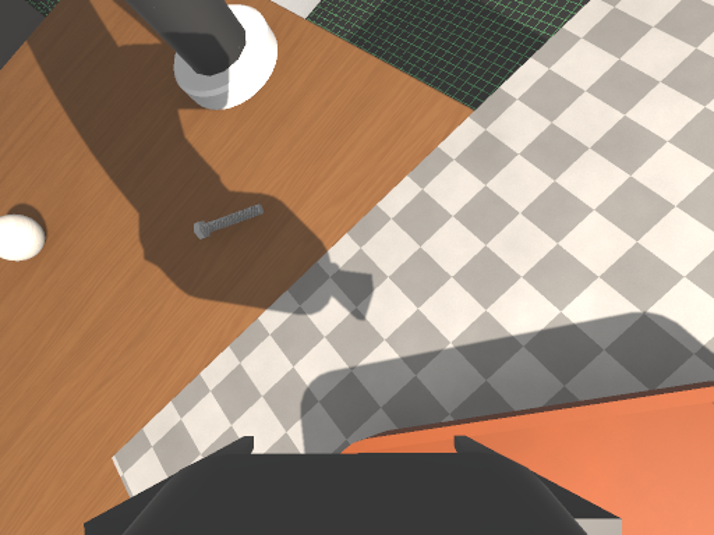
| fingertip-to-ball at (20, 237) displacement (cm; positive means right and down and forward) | (-27.4, -8.9, 19.0) |
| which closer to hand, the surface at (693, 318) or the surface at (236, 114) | surface at (693, 318) |
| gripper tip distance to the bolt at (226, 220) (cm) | 20.5 |
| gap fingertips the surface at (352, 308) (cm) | 12.0 |
